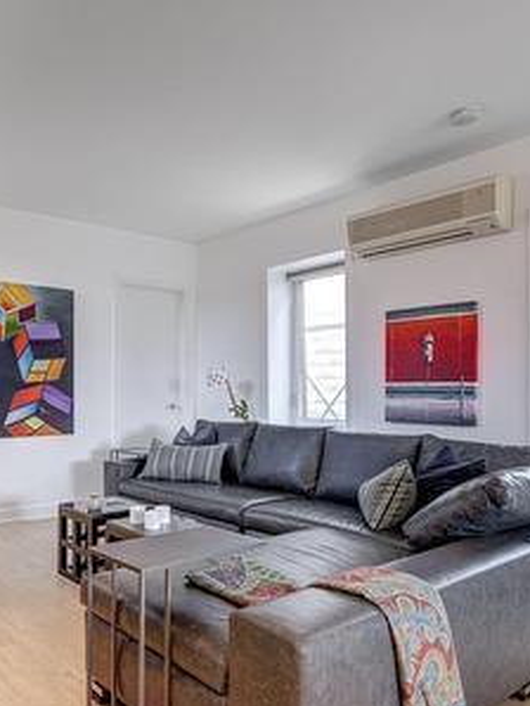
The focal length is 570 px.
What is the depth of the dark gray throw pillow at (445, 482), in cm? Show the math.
Opposite edges: (415, 497), (485, 460)
True size ≈ 35.3 cm
Apparent size = √((485 - 415)² + (497 - 460)²) = 79 px
Distance = focal length × true size / apparent size = 570 × 35.3 / 79 = 254.7 cm
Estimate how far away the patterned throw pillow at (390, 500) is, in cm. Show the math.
Opposite edges: (360, 514), (416, 480)
True size ≈ 30.2 cm
Apparent size = √((416 - 360)² + (514 - 480)²) = 66 px
Distance = focal length × true size / apparent size = 570 × 30.2 / 66 = 260.8 cm
